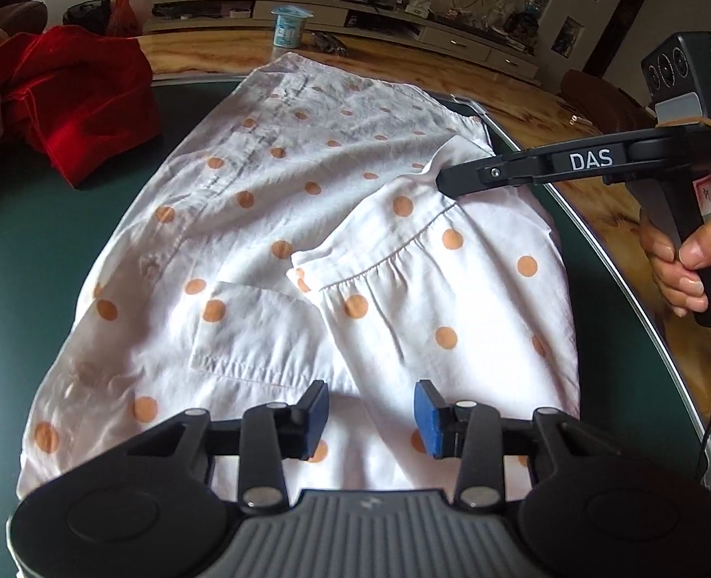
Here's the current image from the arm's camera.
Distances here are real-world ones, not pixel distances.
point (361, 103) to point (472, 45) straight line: 77.3 inches
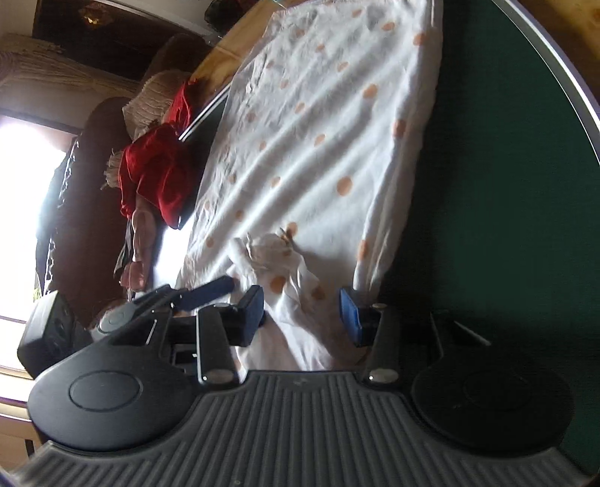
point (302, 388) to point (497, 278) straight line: 4.4 inches
